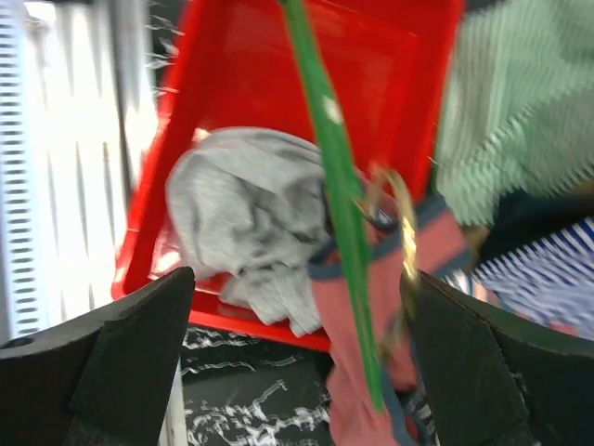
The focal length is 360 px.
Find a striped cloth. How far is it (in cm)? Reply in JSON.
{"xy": [516, 129], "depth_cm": 46.2}
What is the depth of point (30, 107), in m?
0.407
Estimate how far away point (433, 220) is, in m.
0.349
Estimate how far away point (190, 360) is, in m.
0.434
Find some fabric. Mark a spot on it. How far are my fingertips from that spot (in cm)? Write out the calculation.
Where the fingertips would meet: at (296, 274), depth ≈ 14.9 cm
Fabric: at (246, 204), depth ≈ 38.5 cm
Ahead = object depth − fingertip depth = 38.5 − 14.9 = 23.6 cm
Right of the fingertips ≈ -5.6 cm
Down from the fingertips ≈ -4.3 cm
Straight-line distance = √(ahead² + right² + down²) = √(23.6² + (-5.6)² + (-4.3)²) = 24.6 cm
